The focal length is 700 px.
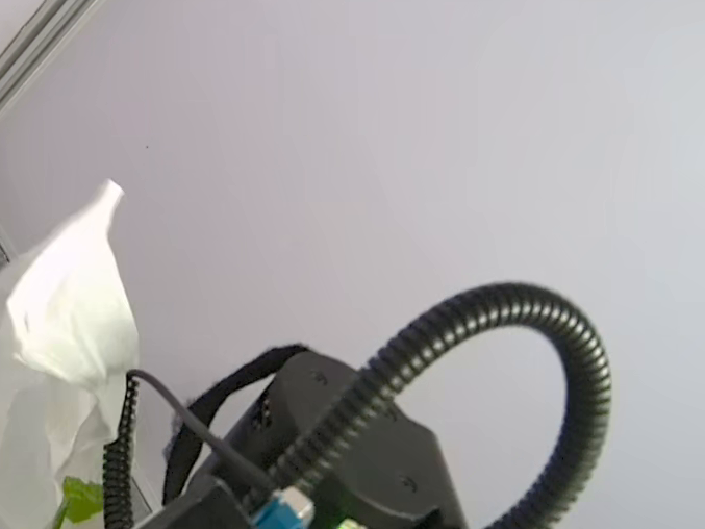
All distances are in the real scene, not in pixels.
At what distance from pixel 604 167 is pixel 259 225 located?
1.020ft

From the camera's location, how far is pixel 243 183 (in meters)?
0.768

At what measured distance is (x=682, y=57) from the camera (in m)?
0.703

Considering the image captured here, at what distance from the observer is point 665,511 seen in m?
0.733

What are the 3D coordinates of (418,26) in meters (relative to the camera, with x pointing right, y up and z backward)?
(0.051, 0.211, -0.730)

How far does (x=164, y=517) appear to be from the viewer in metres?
0.129

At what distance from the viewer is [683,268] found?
28.16 inches

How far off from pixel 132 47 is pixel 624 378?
57.5 centimetres

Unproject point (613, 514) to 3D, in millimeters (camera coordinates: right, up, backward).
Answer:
(218, -213, -740)

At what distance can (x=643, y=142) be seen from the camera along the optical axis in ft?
2.335

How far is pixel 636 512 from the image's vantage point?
736mm

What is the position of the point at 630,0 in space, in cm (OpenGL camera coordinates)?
(21.5, 20.7, -70.4)

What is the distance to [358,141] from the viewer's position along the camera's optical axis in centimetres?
74.6

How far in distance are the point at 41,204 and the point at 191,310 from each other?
0.762ft

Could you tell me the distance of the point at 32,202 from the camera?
810 mm
